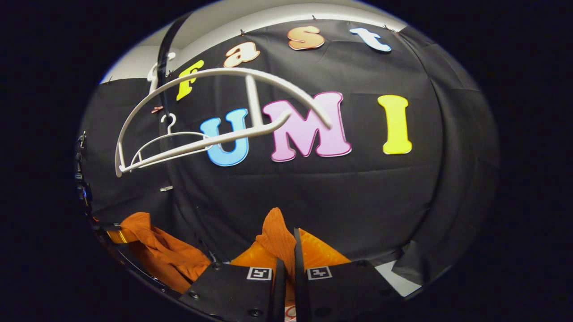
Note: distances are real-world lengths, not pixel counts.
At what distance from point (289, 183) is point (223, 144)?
1.296ft

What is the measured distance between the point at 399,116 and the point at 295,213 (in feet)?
2.236

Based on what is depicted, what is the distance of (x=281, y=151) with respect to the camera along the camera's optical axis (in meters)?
0.592

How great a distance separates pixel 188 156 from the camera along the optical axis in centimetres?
71.5

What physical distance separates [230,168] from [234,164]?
0.036 meters

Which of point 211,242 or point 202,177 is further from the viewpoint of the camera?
point 211,242

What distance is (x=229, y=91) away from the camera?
584 mm

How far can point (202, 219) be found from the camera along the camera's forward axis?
2.717ft

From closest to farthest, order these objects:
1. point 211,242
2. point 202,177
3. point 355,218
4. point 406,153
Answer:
point 406,153
point 355,218
point 202,177
point 211,242

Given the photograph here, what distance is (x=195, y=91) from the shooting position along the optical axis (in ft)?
2.013

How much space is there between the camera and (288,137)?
577mm

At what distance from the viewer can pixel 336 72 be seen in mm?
456

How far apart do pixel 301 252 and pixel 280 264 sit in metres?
0.019

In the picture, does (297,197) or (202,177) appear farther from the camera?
(202,177)

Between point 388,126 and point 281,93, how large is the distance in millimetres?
475

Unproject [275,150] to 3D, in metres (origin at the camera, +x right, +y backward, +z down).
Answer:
(-0.050, -0.597, -0.068)

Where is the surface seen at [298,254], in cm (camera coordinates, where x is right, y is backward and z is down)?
(0.8, -7.8, 6.8)

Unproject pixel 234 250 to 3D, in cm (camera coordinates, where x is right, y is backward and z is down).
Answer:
(-40.3, -84.3, 73.7)

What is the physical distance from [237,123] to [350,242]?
0.893m

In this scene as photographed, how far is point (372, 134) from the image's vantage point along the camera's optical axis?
475 mm

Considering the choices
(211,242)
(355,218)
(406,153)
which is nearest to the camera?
(406,153)

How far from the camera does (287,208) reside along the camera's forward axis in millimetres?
637

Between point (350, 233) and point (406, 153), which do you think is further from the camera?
point (350, 233)
